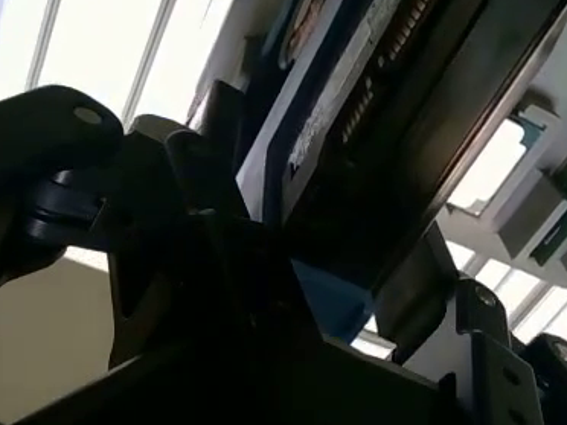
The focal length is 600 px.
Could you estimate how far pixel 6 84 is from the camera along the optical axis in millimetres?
247

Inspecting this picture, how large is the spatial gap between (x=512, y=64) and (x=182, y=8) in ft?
0.57

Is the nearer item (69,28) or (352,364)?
(352,364)

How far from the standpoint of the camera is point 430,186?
9.3 cm

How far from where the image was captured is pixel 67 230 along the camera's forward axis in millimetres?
93

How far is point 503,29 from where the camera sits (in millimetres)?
80

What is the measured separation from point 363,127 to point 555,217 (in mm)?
184

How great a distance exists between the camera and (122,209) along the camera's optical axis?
98 millimetres

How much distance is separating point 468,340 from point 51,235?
0.222 feet

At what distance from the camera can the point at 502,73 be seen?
0.08 meters

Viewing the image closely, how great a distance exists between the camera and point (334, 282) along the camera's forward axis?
9.5 centimetres

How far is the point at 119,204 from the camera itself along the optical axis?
98 mm

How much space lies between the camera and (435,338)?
11.0 cm

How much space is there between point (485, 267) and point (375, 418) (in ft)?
0.78

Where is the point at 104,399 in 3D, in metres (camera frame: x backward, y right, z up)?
(-0.066, -0.019, -0.020)

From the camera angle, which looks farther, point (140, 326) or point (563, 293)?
point (563, 293)

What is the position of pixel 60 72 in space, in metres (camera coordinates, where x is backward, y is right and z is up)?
(-0.244, -0.091, 0.057)

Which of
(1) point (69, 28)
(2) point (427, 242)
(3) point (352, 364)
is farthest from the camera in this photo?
(1) point (69, 28)

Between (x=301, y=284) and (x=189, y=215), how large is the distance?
0.02 m

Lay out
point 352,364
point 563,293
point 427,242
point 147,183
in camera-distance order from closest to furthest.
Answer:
point 352,364, point 147,183, point 427,242, point 563,293

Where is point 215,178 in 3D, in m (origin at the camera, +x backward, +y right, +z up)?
(-0.107, -0.012, 0.006)

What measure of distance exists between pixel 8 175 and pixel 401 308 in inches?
3.05
